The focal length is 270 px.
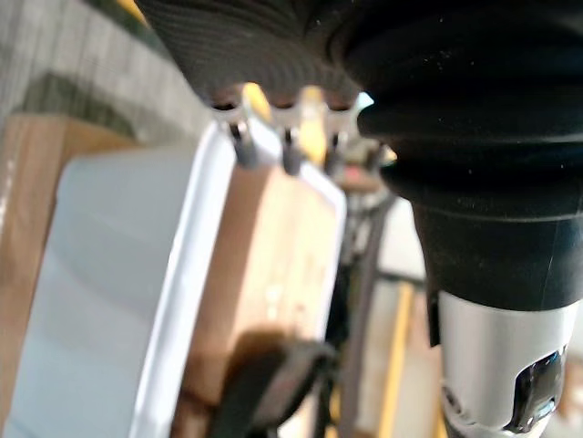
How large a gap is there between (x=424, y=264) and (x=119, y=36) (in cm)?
71.9

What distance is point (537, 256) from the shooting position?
0.061m

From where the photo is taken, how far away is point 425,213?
0.070m

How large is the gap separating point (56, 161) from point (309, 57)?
419mm

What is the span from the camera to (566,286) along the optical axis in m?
0.063

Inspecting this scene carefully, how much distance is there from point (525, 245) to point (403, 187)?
28 mm

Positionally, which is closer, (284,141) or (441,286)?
(441,286)

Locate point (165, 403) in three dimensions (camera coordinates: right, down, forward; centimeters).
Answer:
(-10.7, 13.7, 21.8)

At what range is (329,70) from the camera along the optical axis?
0.088 meters

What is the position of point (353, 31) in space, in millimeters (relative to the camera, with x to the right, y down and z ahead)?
(11, -42, 58)

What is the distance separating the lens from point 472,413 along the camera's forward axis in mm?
84

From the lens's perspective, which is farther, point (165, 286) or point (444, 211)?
point (165, 286)

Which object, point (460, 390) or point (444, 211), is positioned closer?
point (444, 211)

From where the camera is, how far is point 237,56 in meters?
0.079

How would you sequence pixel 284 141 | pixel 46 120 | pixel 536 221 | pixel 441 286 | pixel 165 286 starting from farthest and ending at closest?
1. pixel 46 120
2. pixel 165 286
3. pixel 284 141
4. pixel 441 286
5. pixel 536 221

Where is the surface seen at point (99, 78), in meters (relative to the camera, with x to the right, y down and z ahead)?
(-0.384, -0.289, 0.521)

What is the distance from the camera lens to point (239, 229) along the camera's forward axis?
0.265 metres

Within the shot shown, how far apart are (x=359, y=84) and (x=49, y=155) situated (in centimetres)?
45.3

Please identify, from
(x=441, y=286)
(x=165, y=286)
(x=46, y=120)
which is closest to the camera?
(x=441, y=286)

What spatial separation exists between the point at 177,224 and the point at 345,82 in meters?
0.171

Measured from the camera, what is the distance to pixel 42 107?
1.478 feet

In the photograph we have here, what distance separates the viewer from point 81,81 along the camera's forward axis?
496 mm
